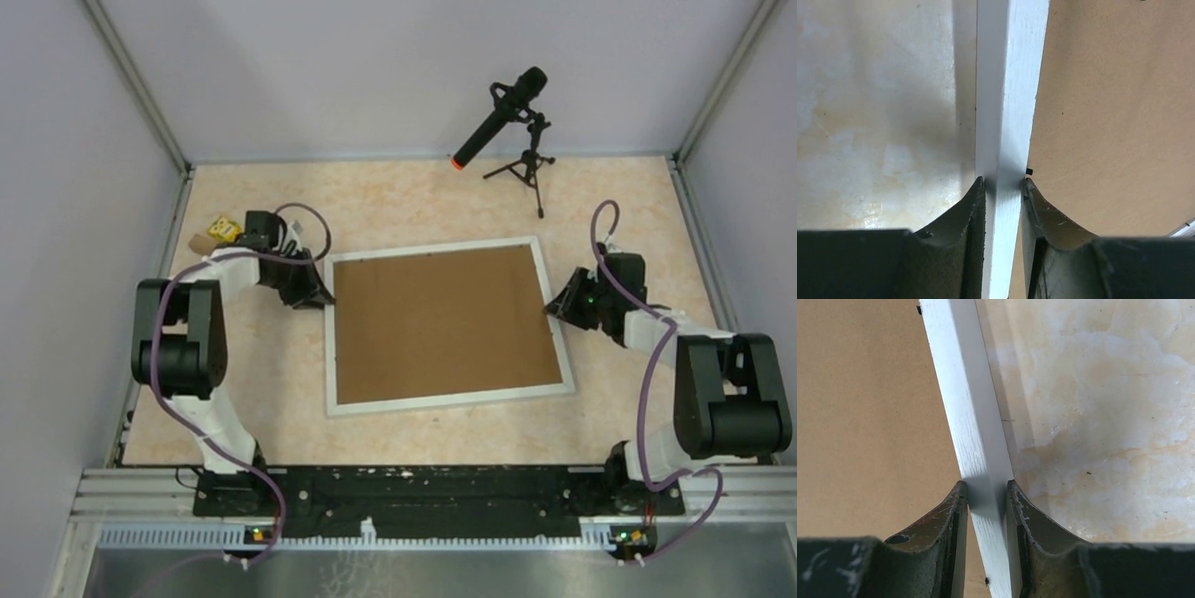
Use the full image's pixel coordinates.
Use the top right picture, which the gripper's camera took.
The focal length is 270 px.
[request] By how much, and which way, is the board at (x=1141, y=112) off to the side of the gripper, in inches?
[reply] Estimate: 4.4 inches right.
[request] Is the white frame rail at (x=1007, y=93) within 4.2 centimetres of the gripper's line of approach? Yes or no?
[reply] No
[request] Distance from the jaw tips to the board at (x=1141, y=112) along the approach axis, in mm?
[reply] Roughly 82 millimetres.
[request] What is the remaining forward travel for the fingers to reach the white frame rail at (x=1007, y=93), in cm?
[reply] About 0.9 centimetres.
